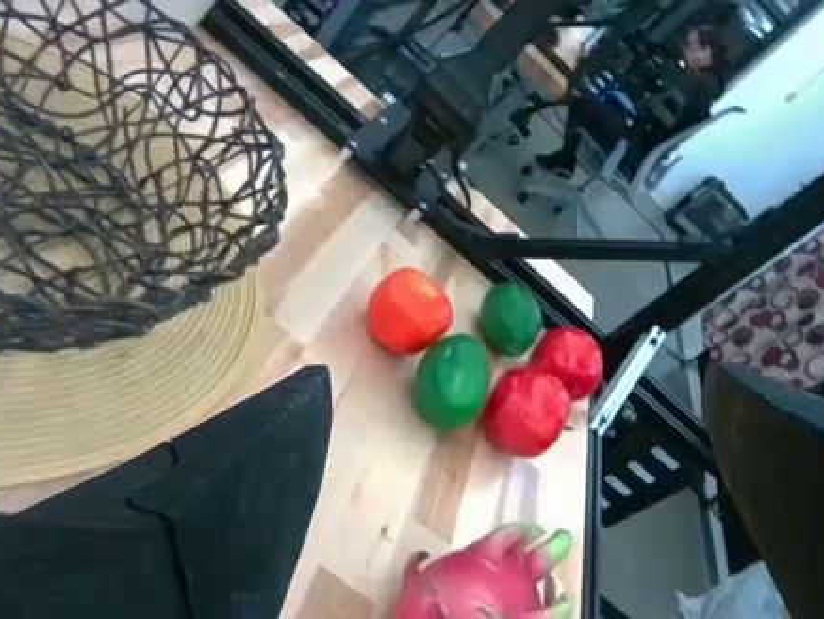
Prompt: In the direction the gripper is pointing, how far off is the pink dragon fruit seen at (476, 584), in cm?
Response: 17.9cm

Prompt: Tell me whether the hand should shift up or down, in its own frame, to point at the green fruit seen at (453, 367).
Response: down

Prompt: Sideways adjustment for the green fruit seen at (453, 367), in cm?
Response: 1.9cm to the left

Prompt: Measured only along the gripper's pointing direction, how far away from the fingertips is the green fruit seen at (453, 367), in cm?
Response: 36.9cm

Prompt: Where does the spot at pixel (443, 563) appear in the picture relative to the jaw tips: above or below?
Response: below

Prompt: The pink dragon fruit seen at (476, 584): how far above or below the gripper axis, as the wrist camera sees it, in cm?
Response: 23.0cm down

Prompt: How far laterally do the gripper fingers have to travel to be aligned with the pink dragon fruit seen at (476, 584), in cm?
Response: 0.3cm to the left

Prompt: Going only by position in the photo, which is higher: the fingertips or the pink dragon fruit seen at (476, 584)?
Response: the fingertips

